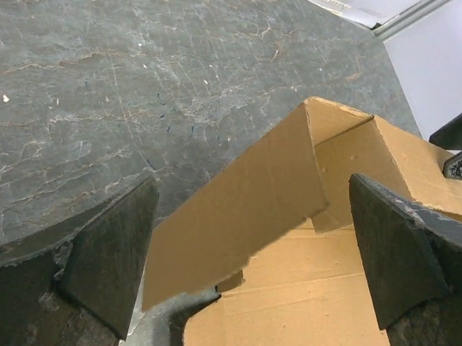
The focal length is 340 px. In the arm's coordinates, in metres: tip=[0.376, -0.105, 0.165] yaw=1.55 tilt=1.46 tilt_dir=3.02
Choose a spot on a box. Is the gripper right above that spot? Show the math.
Box: pixel (264, 233)
Going straight down, the gripper lands at: (118, 247)
Gap right in the image ≈ 0.020 m
Gap up in the image ≈ -0.016 m (measured in the arm's xy plane; from this camera angle, the point appears above the landing spot)
Image right, in the arm's axes = (cos(yaw), sin(yaw)) = (cos(1.55), sin(1.55)) = (0.021, 1.000)
Image up, in the arm's axes = (-sin(yaw), cos(yaw)) = (-1.000, 0.021)
Move = gap right * image right + gap up * image up = 0.020 * (0.021, 1.000) + (-0.016) * (-1.000, 0.021) = (0.016, 0.020) m
New position = tip + move = (0.376, -0.105) + (0.016, 0.020) = (0.392, -0.085) m
Length of the move = sqrt(0.016^2 + 0.020^2) = 0.026 m
Lined up (within 0.02 m)? 0.026 >= 0.02, so no
